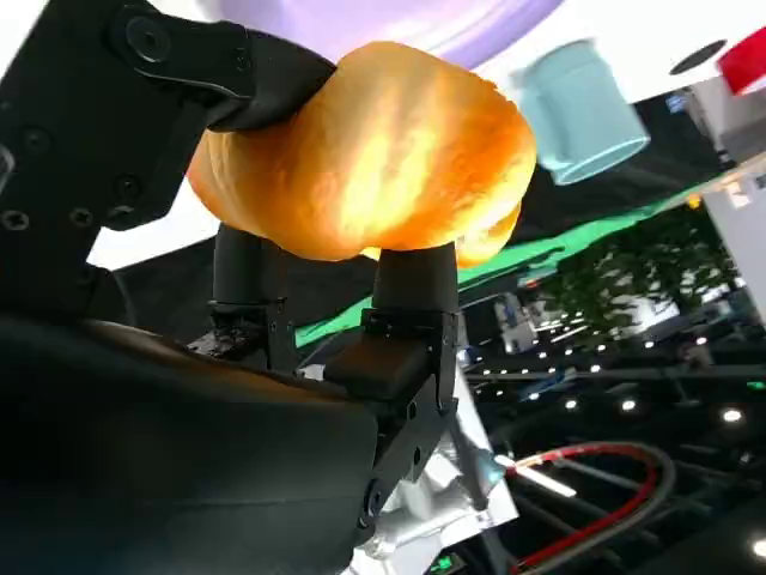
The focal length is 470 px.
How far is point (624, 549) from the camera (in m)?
3.32
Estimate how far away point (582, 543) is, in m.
3.40
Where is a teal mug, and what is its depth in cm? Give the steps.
Position in the image: (589, 131)
Endpoints: (543, 56), (604, 169)
Span in the image = √((604 - 543)² + (169 - 56)²) = 128 px
True span ≈ 11.0 cm
Depth = focal length × true span / span in the image = 470 × 11.0 / 128 = 40.4 cm
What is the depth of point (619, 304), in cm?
425.9
